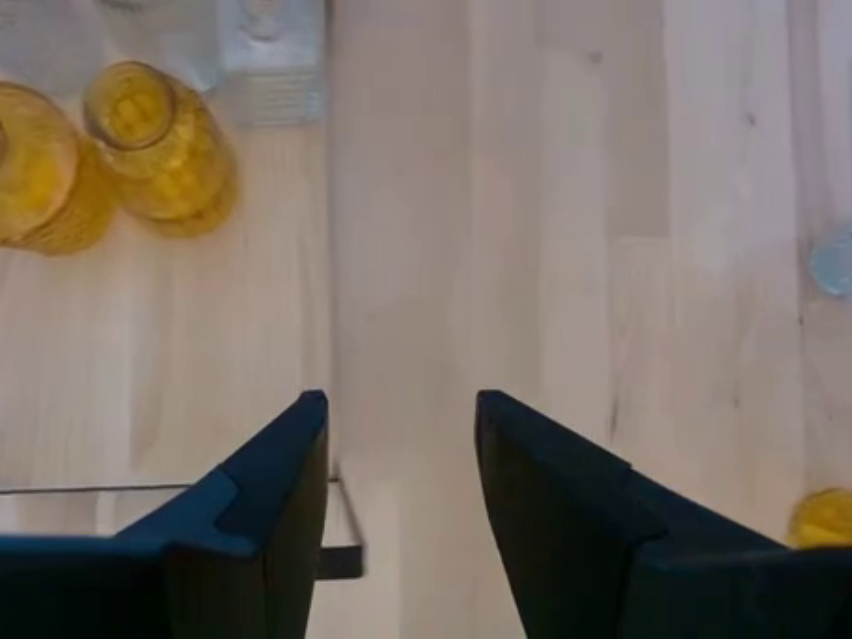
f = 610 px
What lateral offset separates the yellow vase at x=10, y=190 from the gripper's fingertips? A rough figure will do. About 15 centimeters to the left, I think.
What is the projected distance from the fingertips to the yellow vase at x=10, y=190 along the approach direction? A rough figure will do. About 15 centimeters.
